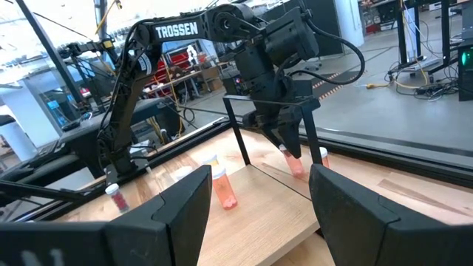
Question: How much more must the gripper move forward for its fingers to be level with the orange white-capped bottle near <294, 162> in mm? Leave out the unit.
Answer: 285

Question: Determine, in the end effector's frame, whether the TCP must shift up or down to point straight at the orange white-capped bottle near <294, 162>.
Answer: down

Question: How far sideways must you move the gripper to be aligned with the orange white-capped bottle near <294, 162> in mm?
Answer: 88 to the right

